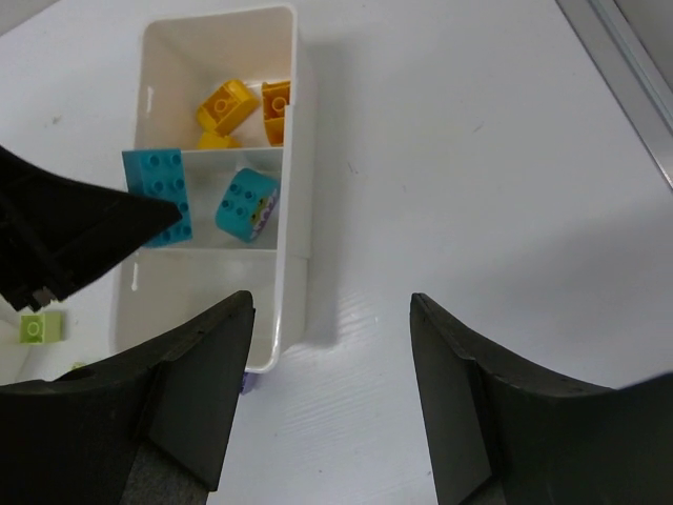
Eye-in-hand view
Give the horizontal offset in the image from the fingertips to the small lime cube at (40, 328).
31.1 cm left.
Relative distance to fingertips: is the cyan lego at (250, 197) or the larger container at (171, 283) closer?
The cyan lego.
Give the along-axis distance from the fingertip plane to the small lime cube at (40, 328).
12.6 cm.
